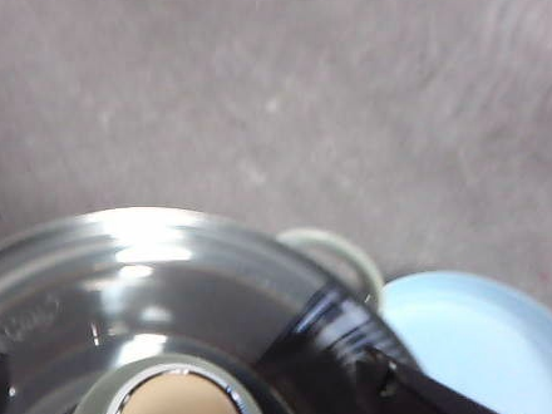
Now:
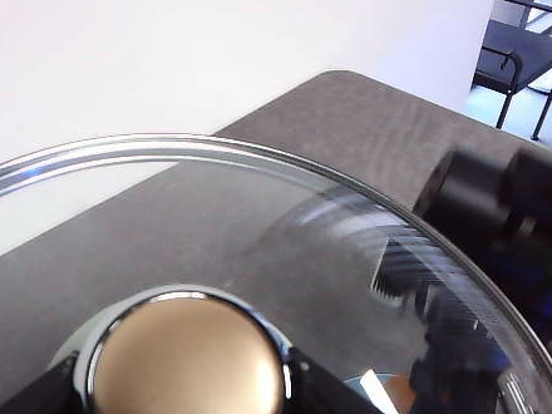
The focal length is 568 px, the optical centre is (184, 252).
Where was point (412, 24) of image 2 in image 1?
out of view
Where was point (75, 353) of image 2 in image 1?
on the gripper
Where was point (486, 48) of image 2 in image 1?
out of view
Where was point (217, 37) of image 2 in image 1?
out of view
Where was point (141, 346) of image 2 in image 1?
moved
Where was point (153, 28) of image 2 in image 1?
out of view
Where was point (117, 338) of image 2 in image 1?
moved
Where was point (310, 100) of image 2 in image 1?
out of view
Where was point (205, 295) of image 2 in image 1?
moved
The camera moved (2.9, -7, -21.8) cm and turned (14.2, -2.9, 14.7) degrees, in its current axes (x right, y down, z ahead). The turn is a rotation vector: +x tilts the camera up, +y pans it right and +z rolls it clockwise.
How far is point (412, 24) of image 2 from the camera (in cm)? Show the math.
In image 1: out of view, so can't triangulate
Depth ≈ 133.3 cm
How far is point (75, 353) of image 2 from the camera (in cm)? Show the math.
In image 1: it moves with the camera, so can't triangulate
Depth ≈ 12.5 cm
